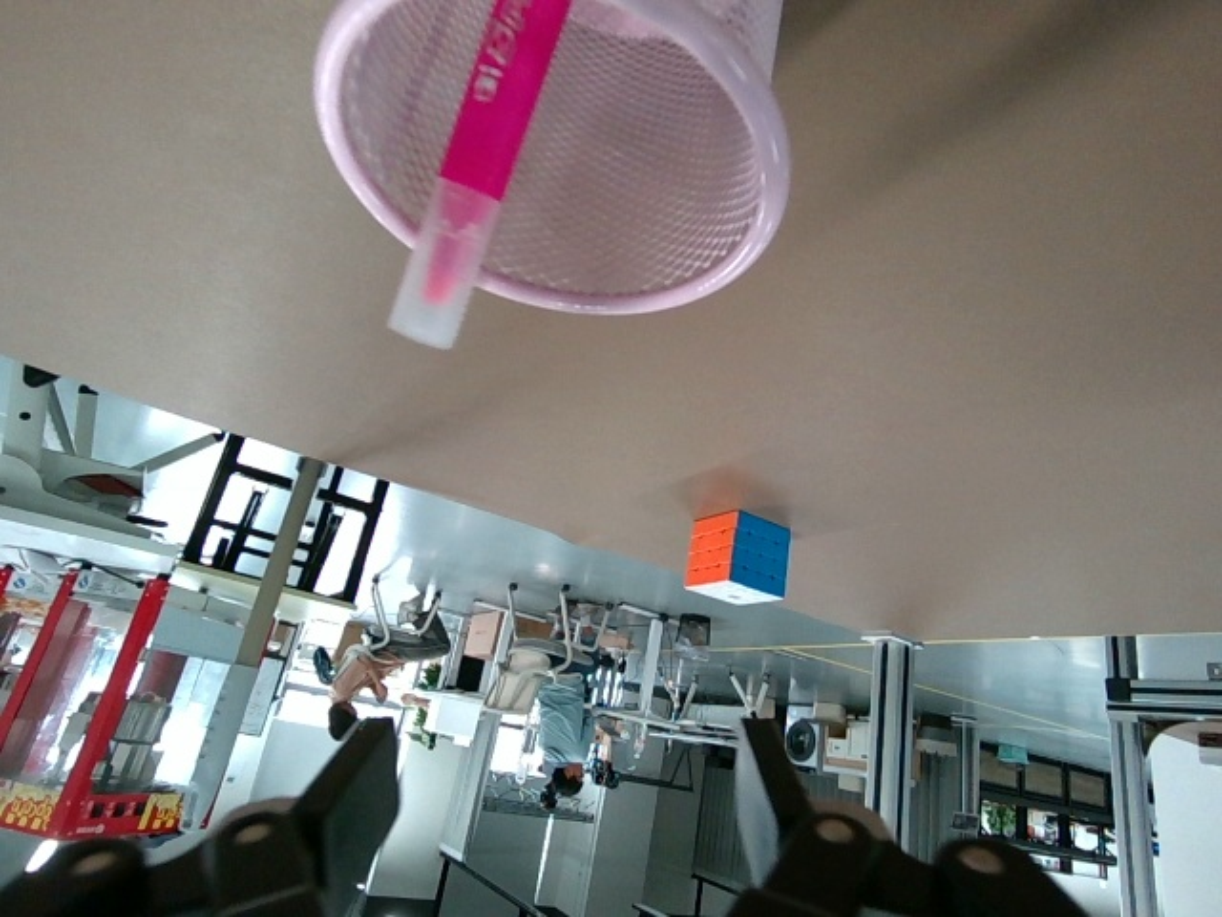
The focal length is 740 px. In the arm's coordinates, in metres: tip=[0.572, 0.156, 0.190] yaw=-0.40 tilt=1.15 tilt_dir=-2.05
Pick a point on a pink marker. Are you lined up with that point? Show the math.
Pink marker: at (520, 42)
Where the gripper would land if lowered vertically: (686, 92)
Error right in the image ≈ -0.029 m
Error up in the image ≈ 0.070 m
Image right, in the arm's axes = (cos(yaw), sin(yaw)) = (cos(-0.40), sin(-0.40)) = (0.921, -0.389)
Image up, in the arm's axes = (-sin(yaw), cos(yaw)) = (0.389, 0.921)
Move = error right × image right + error up × image up = -0.029 × (0.921, -0.389) + 0.070 × (0.389, 0.921) = (0.001, 0.076) m
New position = tip + move = (0.572, 0.156) + (0.001, 0.076) = (0.573, 0.232) m
Length of the move = √(0.001² + 0.076²) = 0.076 m
Lined up (within 0.02 m)? 0.076 ≥ 0.02, so no
